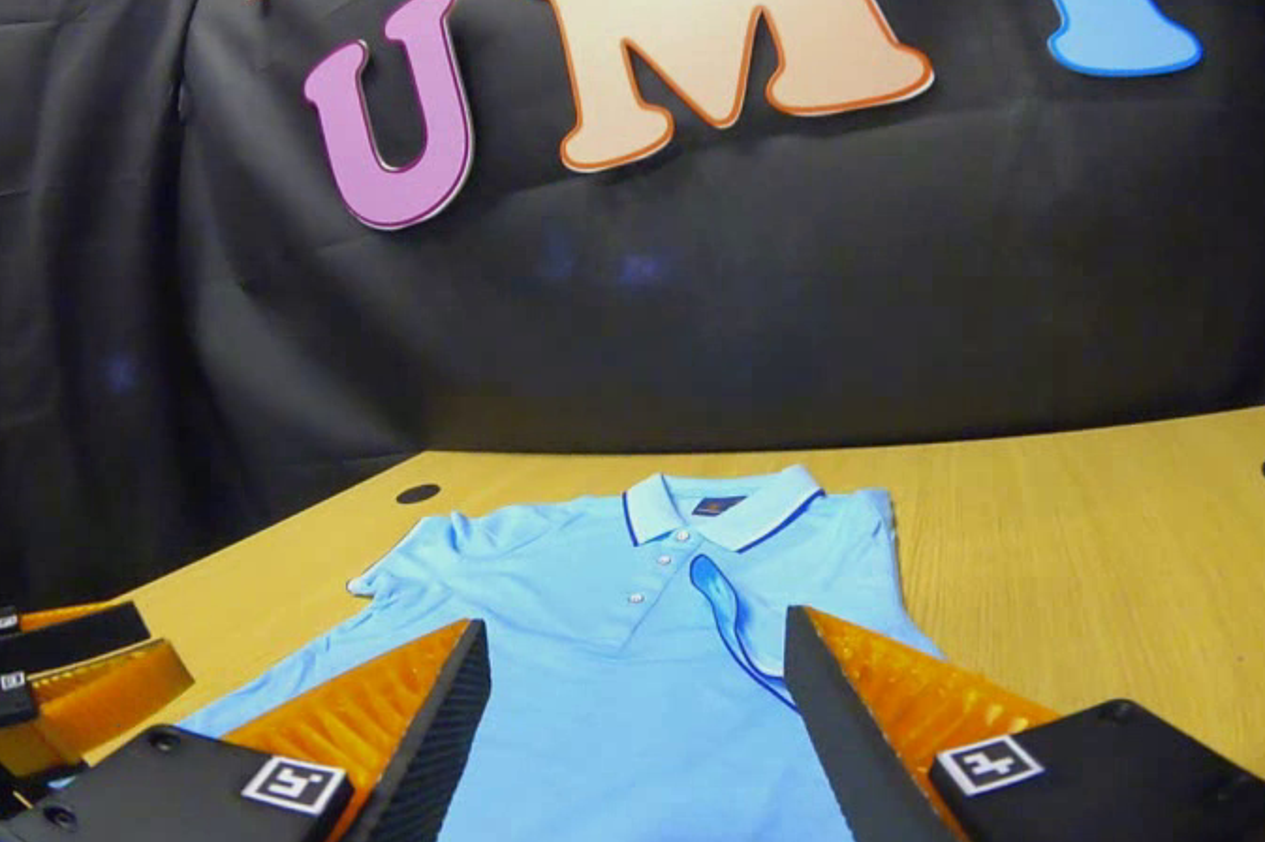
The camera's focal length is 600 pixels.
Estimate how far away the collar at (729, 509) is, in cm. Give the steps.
Actual size ~ 15.3 cm
Opposite edges: (625, 517), (807, 504)
Size in pixels = sqrt((807 - 625)**2 + (517 - 504)**2) = 182 px
Depth = focal length * actual size / size in pixels = 600 * 15.3 / 182 = 50.4 cm
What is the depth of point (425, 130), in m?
0.616
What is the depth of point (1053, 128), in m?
0.396
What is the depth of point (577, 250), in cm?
60.5
